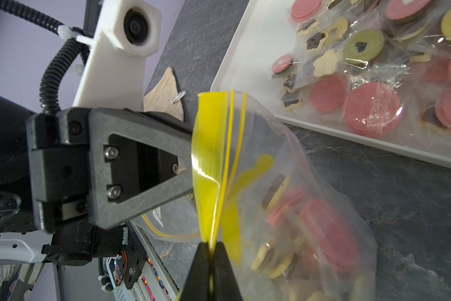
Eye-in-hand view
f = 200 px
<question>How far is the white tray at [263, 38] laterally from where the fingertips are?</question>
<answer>9.3 cm to the right</answer>
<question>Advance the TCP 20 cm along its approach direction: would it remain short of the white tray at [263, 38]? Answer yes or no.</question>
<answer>Yes</answer>
